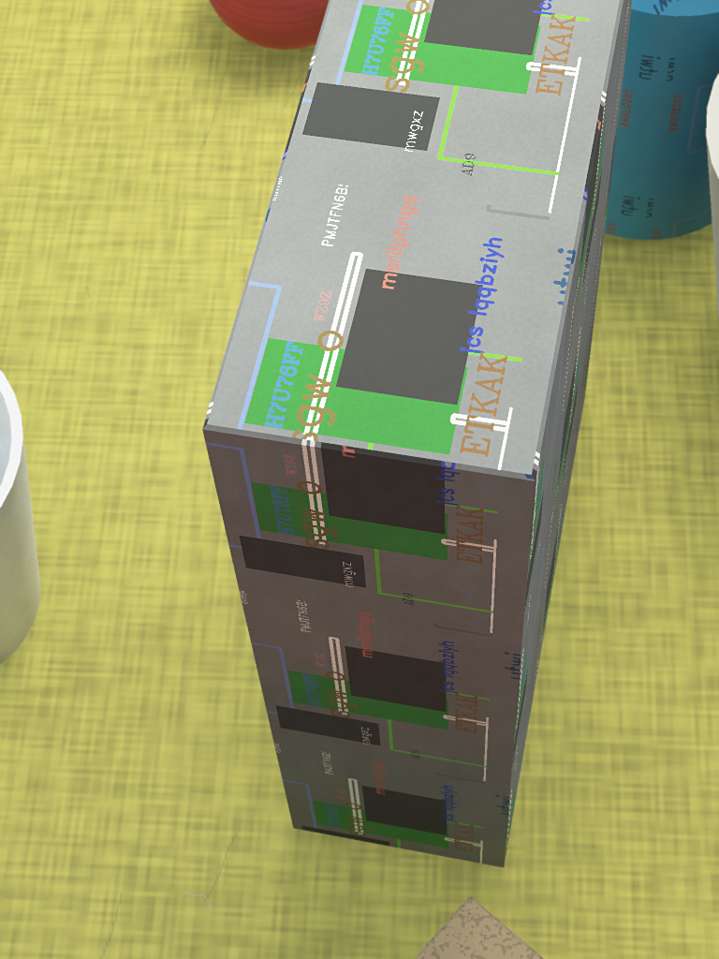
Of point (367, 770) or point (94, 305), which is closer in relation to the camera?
point (367, 770)

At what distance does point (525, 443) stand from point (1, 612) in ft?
0.816

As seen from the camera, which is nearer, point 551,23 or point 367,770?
point 551,23

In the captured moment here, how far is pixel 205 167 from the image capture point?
661 millimetres

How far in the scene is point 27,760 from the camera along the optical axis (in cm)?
54.5

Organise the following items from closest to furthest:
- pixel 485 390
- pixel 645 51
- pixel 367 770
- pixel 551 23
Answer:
pixel 485 390 < pixel 551 23 < pixel 367 770 < pixel 645 51

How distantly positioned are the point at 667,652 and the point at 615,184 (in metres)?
0.163

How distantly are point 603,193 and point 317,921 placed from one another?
22.3cm

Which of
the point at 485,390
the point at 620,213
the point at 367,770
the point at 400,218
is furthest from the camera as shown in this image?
the point at 620,213

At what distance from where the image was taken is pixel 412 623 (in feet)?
1.280

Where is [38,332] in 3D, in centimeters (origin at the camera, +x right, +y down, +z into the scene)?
(-11.3, -5.2, 62.6)

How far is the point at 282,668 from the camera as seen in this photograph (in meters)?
0.427

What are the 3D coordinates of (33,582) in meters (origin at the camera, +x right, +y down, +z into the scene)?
(-0.101, 0.032, 0.552)

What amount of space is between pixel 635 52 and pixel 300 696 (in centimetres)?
23.8

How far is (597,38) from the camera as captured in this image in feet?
1.248

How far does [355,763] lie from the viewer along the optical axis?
472 mm

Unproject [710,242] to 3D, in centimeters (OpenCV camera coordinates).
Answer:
(12.5, -8.4, 63.3)

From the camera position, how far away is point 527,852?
1.717 feet

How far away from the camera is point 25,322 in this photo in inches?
24.74

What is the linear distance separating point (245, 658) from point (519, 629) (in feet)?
0.630

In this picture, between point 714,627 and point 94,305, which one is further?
point 94,305

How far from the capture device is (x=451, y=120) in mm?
371

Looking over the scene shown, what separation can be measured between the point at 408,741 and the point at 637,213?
0.798 feet
